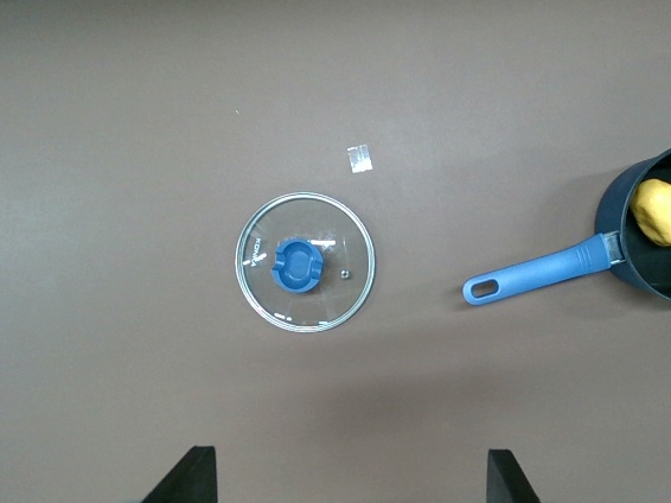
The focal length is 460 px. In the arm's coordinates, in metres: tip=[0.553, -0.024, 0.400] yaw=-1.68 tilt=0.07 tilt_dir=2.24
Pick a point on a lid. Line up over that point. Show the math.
Lid: pixel (305, 261)
Spot straight below the gripper: (391, 289)
Gap right in the image ≈ -0.095 m
Gap up in the image ≈ 0.040 m
Image right, in the arm's axes = (cos(yaw), sin(yaw)) = (cos(-1.68), sin(-1.68)) = (-0.109, -0.994)
Image up, in the arm's axes = (-sin(yaw), cos(yaw)) = (0.994, -0.109)
Move = gap right × image right + gap up × image up = -0.095 × (-0.109, -0.994) + 0.040 × (0.994, -0.109) = (0.050, 0.090) m
New position = tip + move = (0.553, -0.024) + (0.050, 0.090) = (0.603, 0.066) m
Length of the move = √(0.050² + 0.090²) = 0.103 m
Lined up before the move (within 0.02 m)? 0.103 ≥ 0.02, so no
